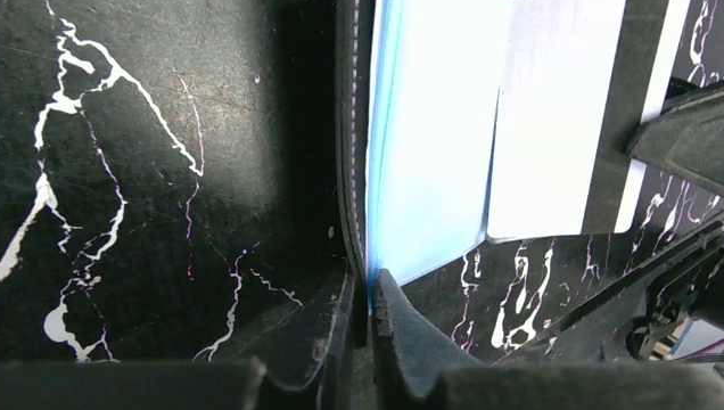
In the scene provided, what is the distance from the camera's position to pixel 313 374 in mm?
71

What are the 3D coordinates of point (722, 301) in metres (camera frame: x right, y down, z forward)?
(0.296, 0.079, 0.393)

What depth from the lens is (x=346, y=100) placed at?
111mm

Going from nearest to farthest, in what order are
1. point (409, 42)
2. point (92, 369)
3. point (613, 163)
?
1. point (92, 369)
2. point (409, 42)
3. point (613, 163)

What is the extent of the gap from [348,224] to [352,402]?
3.87 inches

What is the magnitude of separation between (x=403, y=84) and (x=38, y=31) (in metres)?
0.076

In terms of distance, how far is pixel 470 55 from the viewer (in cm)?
13.3

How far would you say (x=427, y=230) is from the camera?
15.1 cm

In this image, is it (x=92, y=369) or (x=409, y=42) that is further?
(x=409, y=42)

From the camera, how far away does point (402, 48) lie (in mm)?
115

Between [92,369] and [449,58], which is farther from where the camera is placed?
[449,58]

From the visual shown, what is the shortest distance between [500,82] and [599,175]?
2.17 inches

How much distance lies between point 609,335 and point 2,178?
37.4 cm

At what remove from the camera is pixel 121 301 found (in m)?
0.120

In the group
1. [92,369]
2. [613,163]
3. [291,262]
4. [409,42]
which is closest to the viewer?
[92,369]

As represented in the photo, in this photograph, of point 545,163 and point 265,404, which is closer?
point 265,404

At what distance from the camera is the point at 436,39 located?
0.400 ft

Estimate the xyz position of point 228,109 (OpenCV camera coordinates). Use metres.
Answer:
(-0.032, -0.023, 0.118)

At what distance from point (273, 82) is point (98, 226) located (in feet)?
0.172

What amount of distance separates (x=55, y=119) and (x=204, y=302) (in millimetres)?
59

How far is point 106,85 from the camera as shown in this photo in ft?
0.332

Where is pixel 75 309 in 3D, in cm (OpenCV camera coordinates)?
(-6.6, 2.4, 11.4)

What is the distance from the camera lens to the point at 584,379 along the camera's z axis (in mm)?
33
